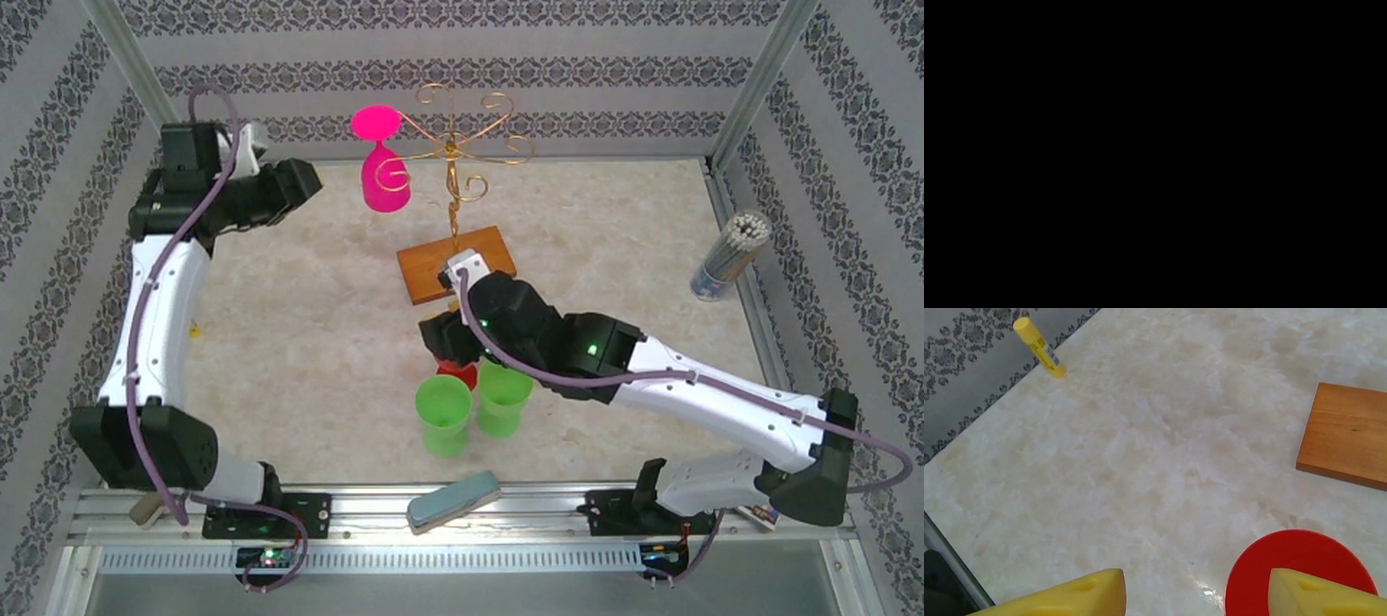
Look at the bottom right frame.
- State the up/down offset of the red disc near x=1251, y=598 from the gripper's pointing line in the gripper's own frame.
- down 0.084 metres
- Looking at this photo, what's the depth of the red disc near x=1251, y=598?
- 0.193 metres
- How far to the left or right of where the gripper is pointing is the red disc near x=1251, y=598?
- right 0.032 metres
